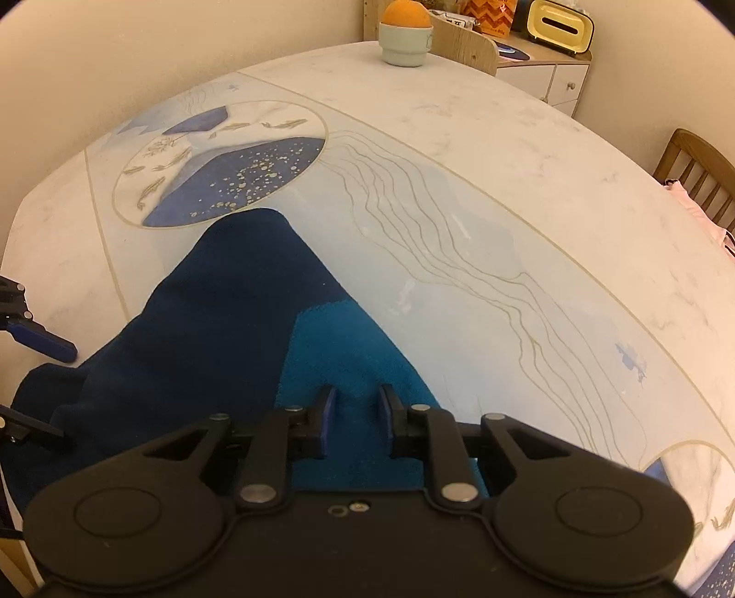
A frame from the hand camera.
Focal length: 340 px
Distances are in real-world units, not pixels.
The distance separating point (x=219, y=318) and point (x=277, y=307) is roughly 1.4 inches.
The range from the camera to point (x=219, y=318) is 7.0 inches.
The distance of point (x=621, y=361) from point (x=140, y=290) is about 14.4 inches.
From where the picture was taken, point (x=391, y=268) is about 9.2 inches away.
